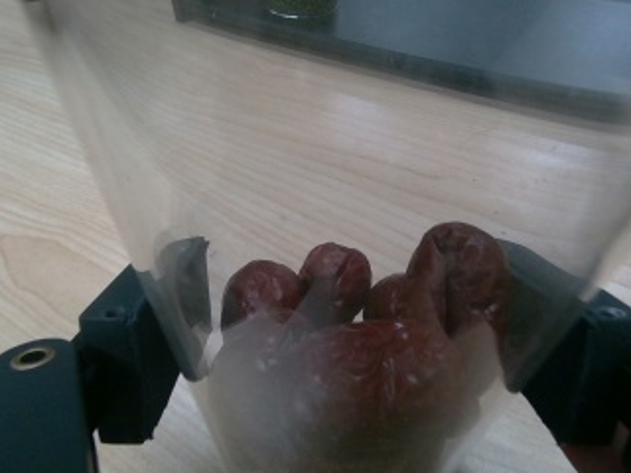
Query: Does the spot at [0, 215] appear deeper in the image than the spot at [160, 353]? Return a boolean.
Result: true
Query: How far does the camera sit from the spot at [6, 263] (metres)?
Result: 0.163 m
Query: Could you work out the distance between the spot at [22, 207] and the spot at [0, 215] (metres)?
Result: 0.009 m
Query: Guess how far the spot at [600, 272] is from the lens. Give it in metres.
Result: 0.162 m
Query: i need the depth for the spot at [553, 176]
Give it in metres.
Result: 0.201 m
Query: depth of the spot at [22, 207]
Give it in metres.
Result: 0.185 m
Query: What's the distance from my viewpoint to the spot at [596, 133] (metres)?
Result: 0.223 m
